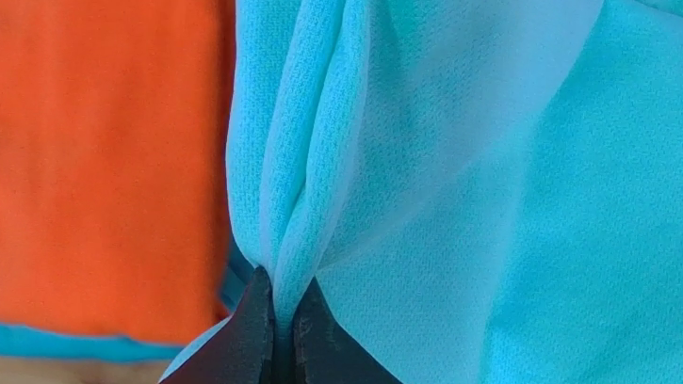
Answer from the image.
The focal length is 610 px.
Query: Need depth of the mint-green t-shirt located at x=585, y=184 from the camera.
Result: Around 21.4 cm.
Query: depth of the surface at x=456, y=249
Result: Around 18.5 cm.
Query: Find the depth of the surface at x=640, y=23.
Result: Around 21.5 cm.
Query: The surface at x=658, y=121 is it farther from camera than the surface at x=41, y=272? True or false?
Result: False.
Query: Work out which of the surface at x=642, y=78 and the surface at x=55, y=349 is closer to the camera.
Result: The surface at x=642, y=78.
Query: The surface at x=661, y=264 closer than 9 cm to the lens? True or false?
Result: False.
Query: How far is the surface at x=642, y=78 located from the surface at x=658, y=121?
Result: Around 1.6 cm.
